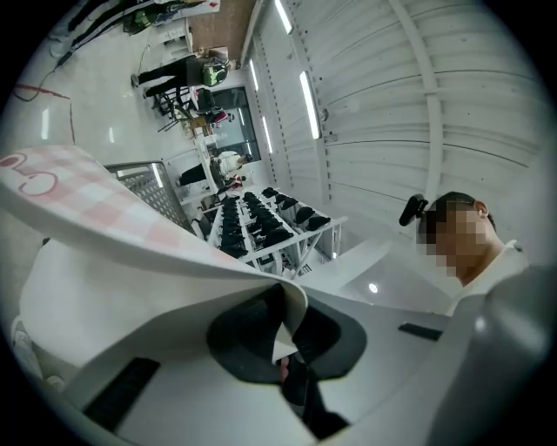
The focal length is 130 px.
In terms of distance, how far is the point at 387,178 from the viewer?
142.6cm

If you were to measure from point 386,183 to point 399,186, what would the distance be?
0.193 meters

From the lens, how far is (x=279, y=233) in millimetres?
1147

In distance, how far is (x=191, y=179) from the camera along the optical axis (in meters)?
2.154

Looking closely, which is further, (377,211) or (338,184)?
(338,184)

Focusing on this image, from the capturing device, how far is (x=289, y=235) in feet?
3.760

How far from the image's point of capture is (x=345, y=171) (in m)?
2.076

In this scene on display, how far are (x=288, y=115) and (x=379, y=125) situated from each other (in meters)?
2.427

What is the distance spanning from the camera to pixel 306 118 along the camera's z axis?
2.338m

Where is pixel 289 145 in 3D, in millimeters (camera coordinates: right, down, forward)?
(257, -2111, 3456)

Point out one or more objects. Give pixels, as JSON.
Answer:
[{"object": "tablecloth", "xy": [131, 231]}]

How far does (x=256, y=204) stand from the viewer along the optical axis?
2.037 metres

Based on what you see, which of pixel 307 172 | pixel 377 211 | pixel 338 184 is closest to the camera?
pixel 377 211

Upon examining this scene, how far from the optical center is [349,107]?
1437 millimetres

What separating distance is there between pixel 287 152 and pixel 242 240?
133.07 inches

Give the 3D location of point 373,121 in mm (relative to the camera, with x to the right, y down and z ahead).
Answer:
(1208, -1273, 1244)

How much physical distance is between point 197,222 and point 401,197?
3224 millimetres

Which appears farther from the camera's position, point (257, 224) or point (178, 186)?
point (178, 186)
